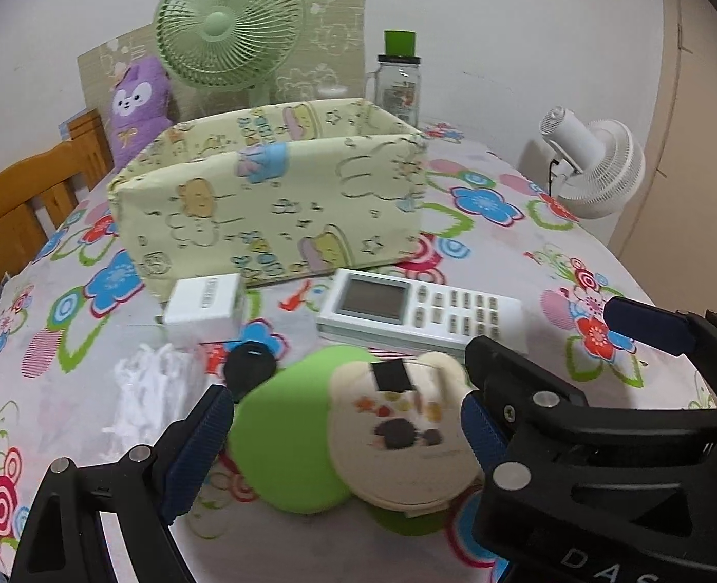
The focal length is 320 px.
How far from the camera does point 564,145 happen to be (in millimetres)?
545

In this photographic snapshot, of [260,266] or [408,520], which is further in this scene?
[260,266]

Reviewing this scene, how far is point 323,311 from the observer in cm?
17.6

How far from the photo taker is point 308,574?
0.302ft

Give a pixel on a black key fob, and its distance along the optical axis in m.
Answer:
[249,363], 0.166 m

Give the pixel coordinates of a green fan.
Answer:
(231, 26)

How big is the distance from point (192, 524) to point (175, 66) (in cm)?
50.3

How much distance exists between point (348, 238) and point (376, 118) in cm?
11.3

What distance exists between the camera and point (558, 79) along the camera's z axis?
0.571 meters

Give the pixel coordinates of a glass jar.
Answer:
[398,83]

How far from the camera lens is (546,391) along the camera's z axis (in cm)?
6.8

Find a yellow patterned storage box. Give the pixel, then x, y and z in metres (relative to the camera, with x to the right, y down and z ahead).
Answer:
(270,201), at (-0.050, -0.052, 0.170)

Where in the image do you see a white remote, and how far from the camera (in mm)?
(419, 312), 175 mm

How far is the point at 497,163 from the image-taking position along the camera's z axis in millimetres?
413

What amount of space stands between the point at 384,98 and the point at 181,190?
0.436 m

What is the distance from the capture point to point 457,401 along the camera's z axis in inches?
5.44

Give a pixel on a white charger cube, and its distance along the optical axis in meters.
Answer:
(206,304), 0.170 meters

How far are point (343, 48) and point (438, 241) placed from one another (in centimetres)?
50.0

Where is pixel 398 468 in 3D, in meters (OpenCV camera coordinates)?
(0.017, 0.072, 0.115)

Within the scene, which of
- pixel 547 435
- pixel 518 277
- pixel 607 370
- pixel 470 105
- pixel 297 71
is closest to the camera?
pixel 547 435

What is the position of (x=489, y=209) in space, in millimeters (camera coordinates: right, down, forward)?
(137, -86, 303)

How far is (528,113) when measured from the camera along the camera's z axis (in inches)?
25.22

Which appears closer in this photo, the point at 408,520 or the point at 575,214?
the point at 408,520
